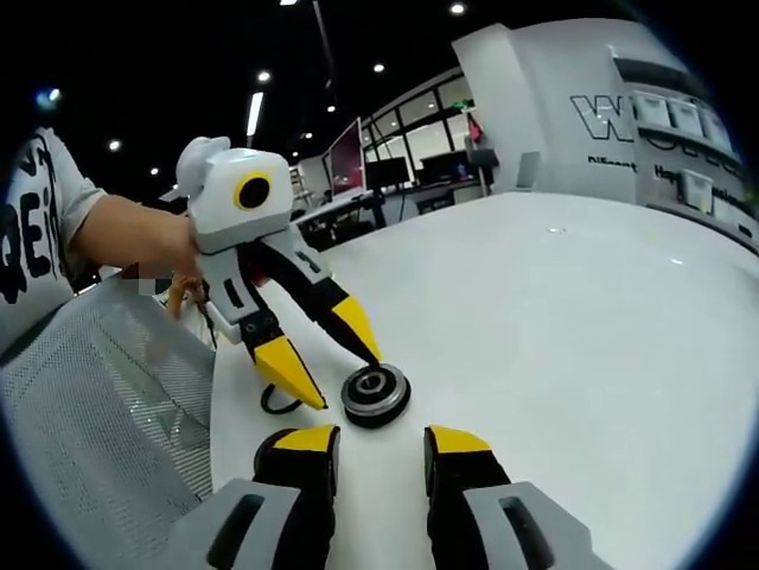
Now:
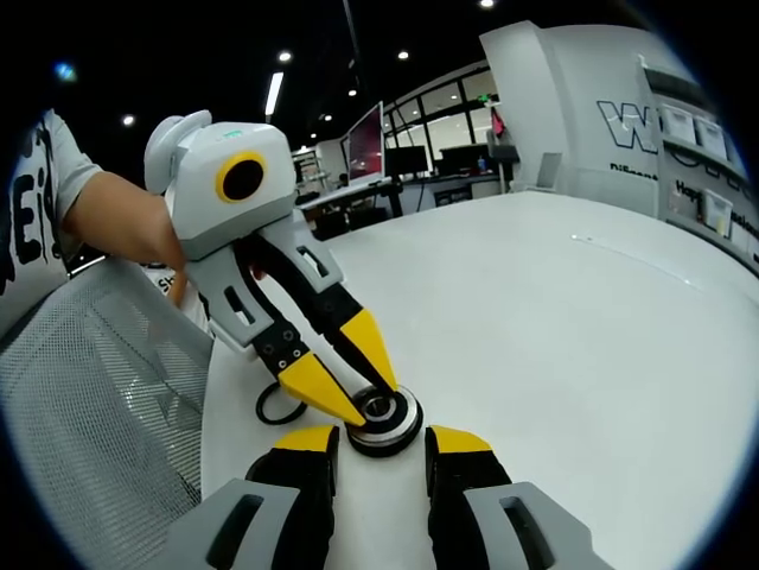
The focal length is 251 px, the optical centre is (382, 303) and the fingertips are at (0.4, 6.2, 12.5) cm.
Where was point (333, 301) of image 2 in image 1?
[325, 290]
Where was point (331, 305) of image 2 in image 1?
[323, 293]
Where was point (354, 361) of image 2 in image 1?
[345, 341]
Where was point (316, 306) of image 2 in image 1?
[310, 295]
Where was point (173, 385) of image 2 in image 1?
[180, 401]
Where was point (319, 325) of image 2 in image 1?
[313, 313]
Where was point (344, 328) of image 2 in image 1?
[335, 309]
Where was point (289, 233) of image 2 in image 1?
[289, 240]
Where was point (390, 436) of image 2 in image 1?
[381, 406]
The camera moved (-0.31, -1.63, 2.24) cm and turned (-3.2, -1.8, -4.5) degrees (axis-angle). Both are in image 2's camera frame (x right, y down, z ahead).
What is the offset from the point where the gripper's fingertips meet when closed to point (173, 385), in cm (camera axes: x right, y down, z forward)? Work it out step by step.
Same point in image 1: (180, 401)
Lens distortion: too large to triangulate
Estimated depth ≈ 18.0 cm
Right of the camera ≈ -21.3 cm
Down from the camera ≈ 8.4 cm
Offset = (right, down, depth) − fingertips = (-21.3, 8.4, 18.0) − (0.4, 6.2, 12.5) = (-21.7, 2.2, 5.5) cm
Between the fingers? no
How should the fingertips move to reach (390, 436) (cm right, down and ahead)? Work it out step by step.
Same point in image 1: (381, 406)
Lens distortion: too large to triangulate
Estimated depth ≈ 11.4 cm
Right of the camera ≈ 0.4 cm
Down from the camera ≈ 6.7 cm
Offset = (right, down, depth) − fingertips = (0.4, 6.7, 11.4) − (0.4, 6.2, 12.5) = (0.0, 0.5, -1.1) cm
Between the fingers? yes
